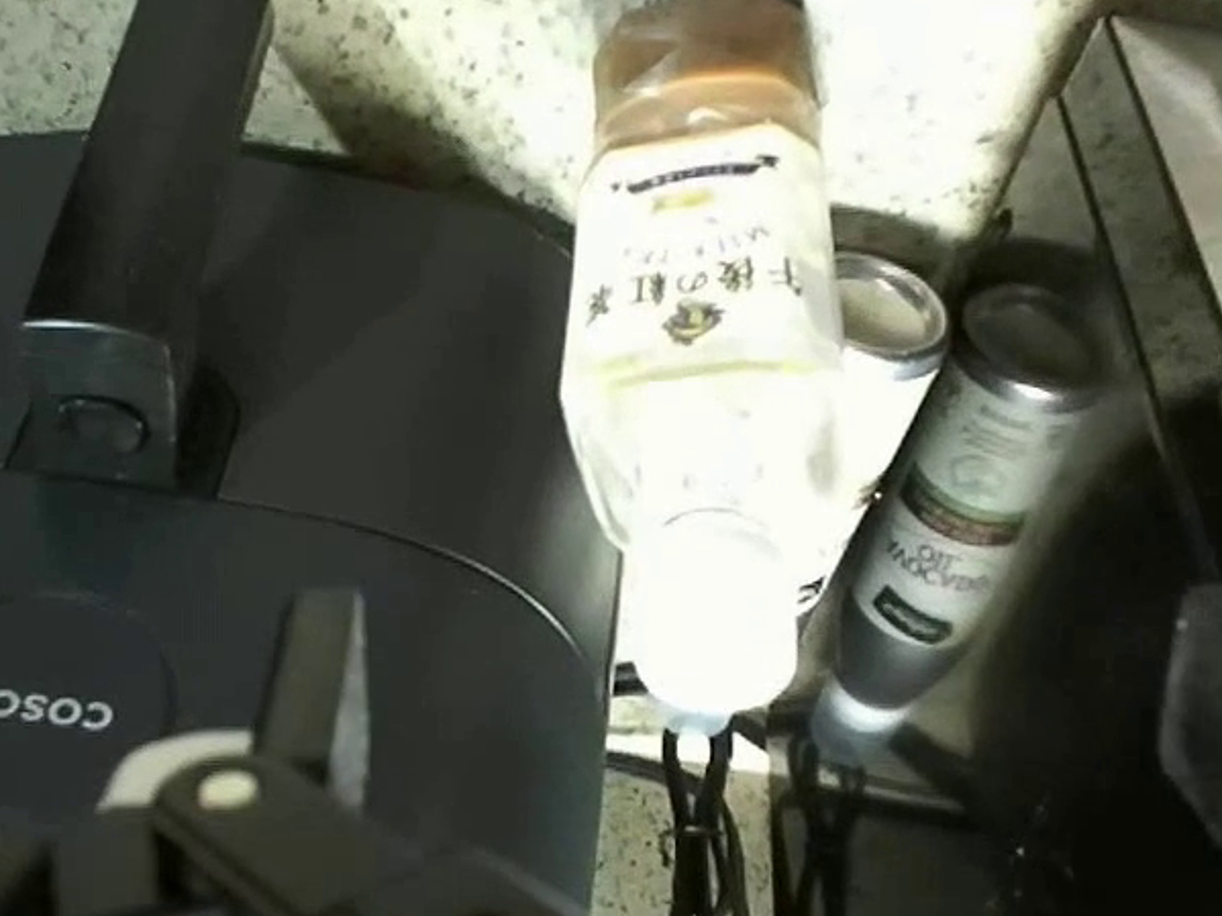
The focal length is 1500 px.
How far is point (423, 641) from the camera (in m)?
0.339
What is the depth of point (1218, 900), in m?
0.276
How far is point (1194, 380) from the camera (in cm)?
30.0
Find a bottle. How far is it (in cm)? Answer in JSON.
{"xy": [698, 376], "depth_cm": 30.2}
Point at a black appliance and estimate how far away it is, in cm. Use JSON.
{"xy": [145, 427], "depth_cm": 33.5}
